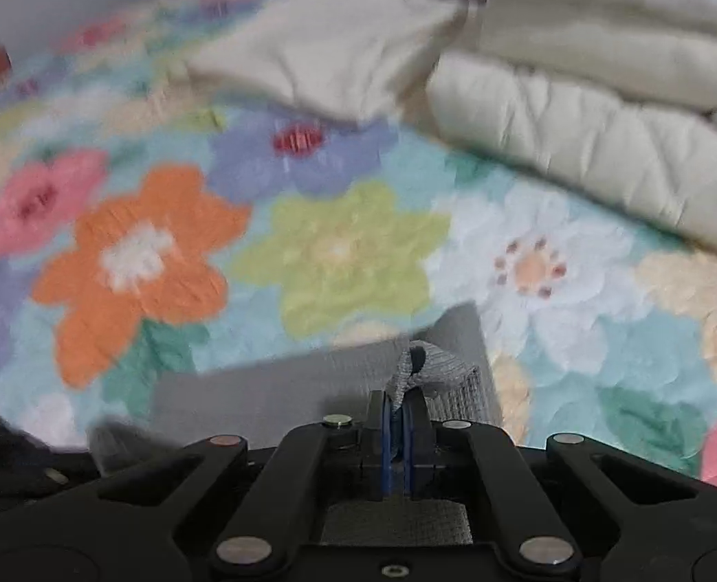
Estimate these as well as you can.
(1) dist the spot at pixel 195,60 to the spot at pixel 643,485 (centimetres)? Just the number.
Solution: 54.1
(2) Distance of the spot at pixel 373,112 from the lens (centimetres)? Just the number.
Solution: 41.5
(3) Judging from the image, how far is the spot at pixel 337,395 from the spot at pixel 702,23 (centimetres)? Just the number.
Solution: 31.2
(4) The spot at pixel 231,299 or the spot at pixel 195,60: which one is nearer the camera?
Solution: spot at pixel 231,299
(5) Is distance camera to the spot at pixel 643,485 smaller than 10 centimeters?
Solution: yes
(6) If I'm looking through this camera, how far away is the spot at pixel 702,23 (centimetres)? Just the number.
Solution: 23.5
